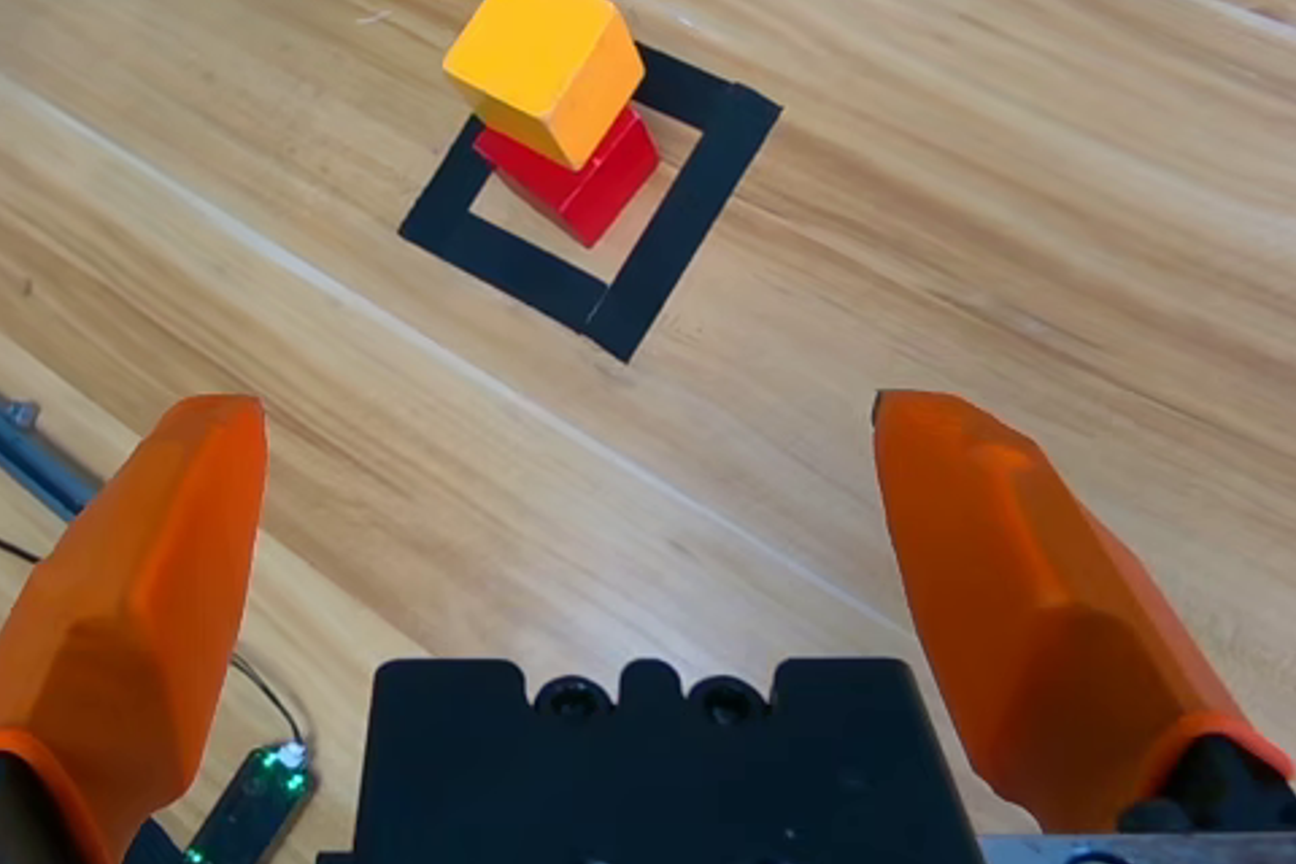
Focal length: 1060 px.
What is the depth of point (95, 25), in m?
0.455
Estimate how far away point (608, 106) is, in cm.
31.9
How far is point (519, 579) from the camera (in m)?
0.356
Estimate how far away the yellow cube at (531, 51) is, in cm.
31.2
